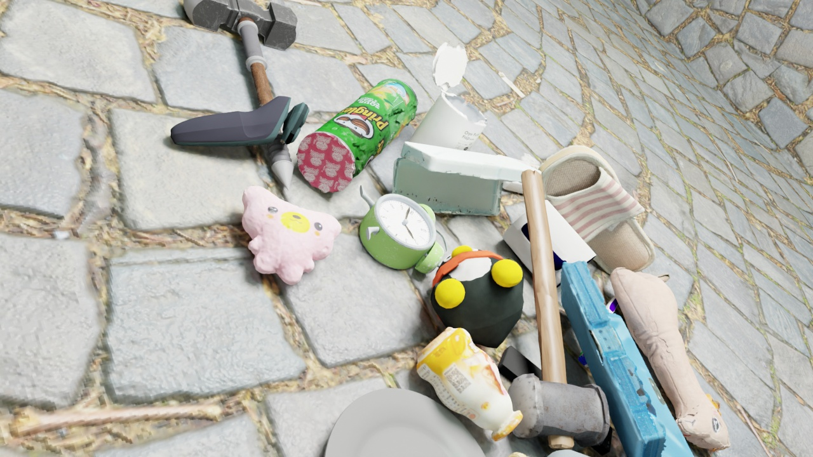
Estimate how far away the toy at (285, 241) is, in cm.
55.7
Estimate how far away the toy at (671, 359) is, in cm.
80.1
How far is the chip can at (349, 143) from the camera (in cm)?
72.7
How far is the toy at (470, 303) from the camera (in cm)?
62.4
